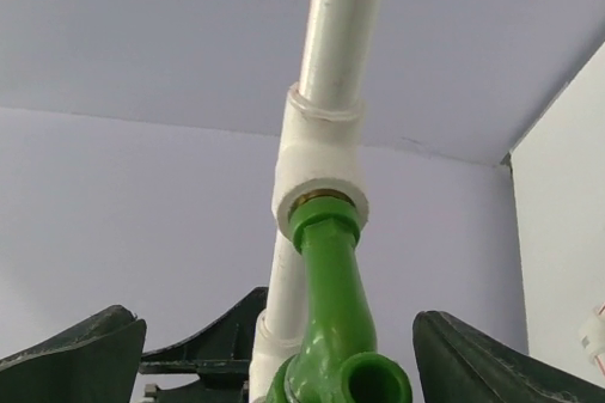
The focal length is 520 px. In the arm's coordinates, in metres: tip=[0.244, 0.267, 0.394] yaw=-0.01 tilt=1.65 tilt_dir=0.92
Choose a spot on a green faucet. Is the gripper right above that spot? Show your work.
Green faucet: pixel (340, 392)
Where the gripper would land: (347, 331)
Error right in the image ≈ -0.008 m
Error up in the image ≈ -0.023 m
Image right, in the arm's axes = (cos(yaw), sin(yaw)) = (cos(-0.01), sin(-0.01)) = (1.000, -0.010)
Image up, in the arm's axes = (-sin(yaw), cos(yaw)) = (0.010, 1.000)
Move = error right × image right + error up × image up = -0.008 × (1.000, -0.010) + (-0.023) × (0.010, 1.000) = (-0.008, -0.023) m
Goal = tip + move = (0.244, 0.267) + (-0.008, -0.023) = (0.236, 0.244) m
Length of the move = √((-0.008)² + (-0.023)²) = 0.024 m
Lined up (within 0.02 m)? 0.024 ≥ 0.02, so no
